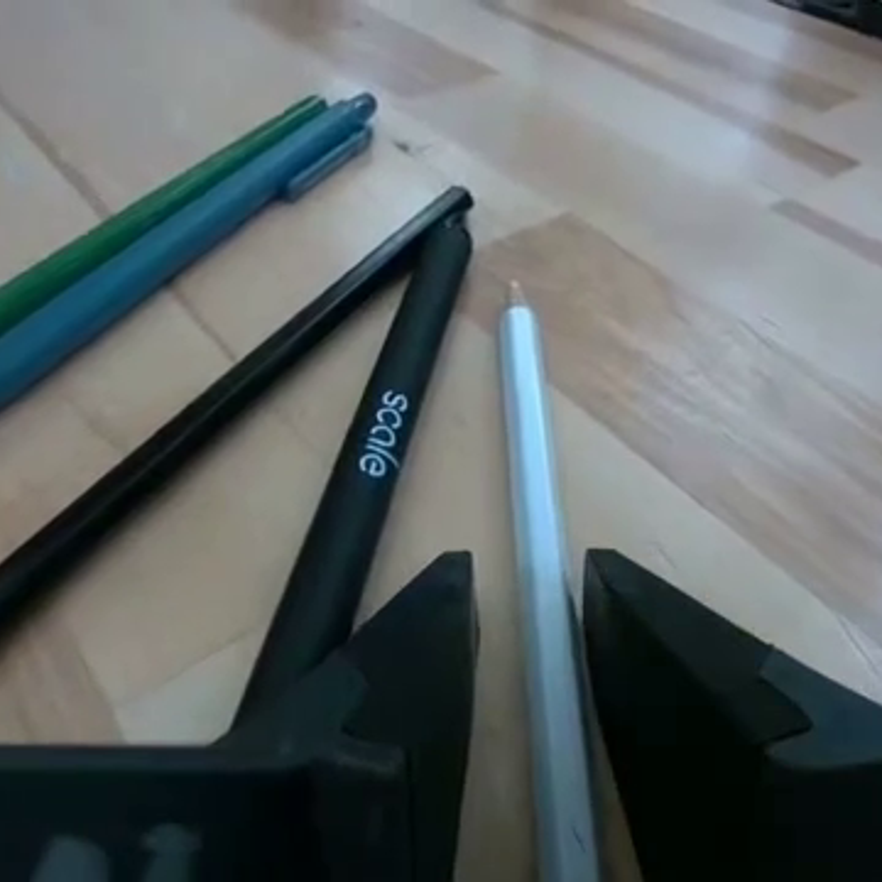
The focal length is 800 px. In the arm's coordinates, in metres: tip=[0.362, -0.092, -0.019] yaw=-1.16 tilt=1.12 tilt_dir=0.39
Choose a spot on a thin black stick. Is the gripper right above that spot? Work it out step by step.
Thin black stick: at (199, 429)
Spot straight below the gripper: (522, 587)
Gap right in the image ≈ -0.048 m
Gap up in the image ≈ 0.021 m
Image right, in the arm's axes = (cos(yaw), sin(yaw)) = (cos(-1.16), sin(-1.16)) = (0.399, -0.917)
Image up, in the arm's axes = (-sin(yaw), cos(yaw)) = (0.917, 0.399)
Move = gap right × image right + gap up × image up = -0.048 × (0.399, -0.917) + 0.021 × (0.917, 0.399) = (0.000, 0.052) m
New position = tip + move = (0.362, -0.092) + (0.000, 0.052) = (0.362, -0.040) m
Length of the move = √(0.000² + 0.052²) = 0.052 m
Lined up (within 0.02 m)? 0.052 ≥ 0.02, so no
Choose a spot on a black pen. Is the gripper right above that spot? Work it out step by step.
Black pen: at (380, 454)
Spot straight below the gripper: (522, 587)
Gap right in the image ≈ -0.020 m
Gap up in the image ≈ 0.014 m
Image right, in the arm's axes = (cos(yaw), sin(yaw)) = (cos(-1.16), sin(-1.16)) = (0.399, -0.917)
Image up, in the arm's axes = (-sin(yaw), cos(yaw)) = (0.917, 0.399)
Move = gap right × image right + gap up × image up = -0.020 × (0.399, -0.917) + 0.014 × (0.917, 0.399) = (0.005, 0.024) m
New position = tip + move = (0.362, -0.092) + (0.005, 0.024) = (0.367, -0.068) m
Length of the move = √(0.005² + 0.024²) = 0.025 m
Lined up (within 0.02 m)? 0.025 ≥ 0.02, so no
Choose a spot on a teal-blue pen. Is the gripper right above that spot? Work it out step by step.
Teal-blue pen: at (121, 282)
Spot straight below the gripper: (522, 587)
Gap right in the image ≈ -0.067 m
Gap up in the image ≈ 0.053 m
Image right, in the arm's axes = (cos(yaw), sin(yaw)) = (cos(-1.16), sin(-1.16)) = (0.399, -0.917)
Image up, in the arm's axes = (-sin(yaw), cos(yaw)) = (0.917, 0.399)
Move = gap right × image right + gap up × image up = -0.067 × (0.399, -0.917) + 0.053 × (0.917, 0.399) = (0.022, 0.083) m
New position = tip + move = (0.362, -0.092) + (0.022, 0.083) = (0.384, -0.009) m
Length of the move = √(0.022² + 0.083²) = 0.086 m
Lined up (within 0.02 m)? 0.086 ≥ 0.02, so no
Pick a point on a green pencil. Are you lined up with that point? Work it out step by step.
Green pencil: at (1, 309)
Spot straight below the gripper: (522, 587)
Gap right in the image ≈ -0.086 m
Gap up in the image ≈ 0.044 m
Image right, in the arm's axes = (cos(yaw), sin(yaw)) = (cos(-1.16), sin(-1.16)) = (0.399, -0.917)
Image up, in the arm's axes = (-sin(yaw), cos(yaw)) = (0.917, 0.399)
Move = gap right × image right + gap up × image up = -0.086 × (0.399, -0.917) + 0.044 × (0.917, 0.399) = (0.006, 0.096) m
New position = tip + move = (0.362, -0.092) + (0.006, 0.096) = (0.368, 0.004) m
Length of the move = √(0.006² + 0.096²) = 0.096 m
Lined up (within 0.02 m)? 0.096 ≥ 0.02, so no
